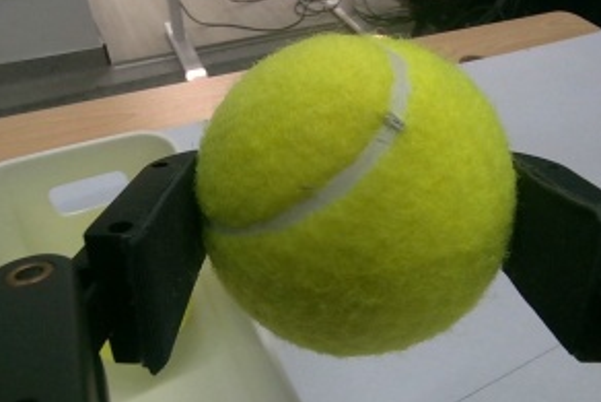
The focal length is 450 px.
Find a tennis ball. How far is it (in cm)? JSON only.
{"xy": [355, 174], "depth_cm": 7.7}
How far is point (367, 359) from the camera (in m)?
0.253
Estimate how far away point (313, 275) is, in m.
0.082
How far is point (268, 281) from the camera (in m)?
0.087
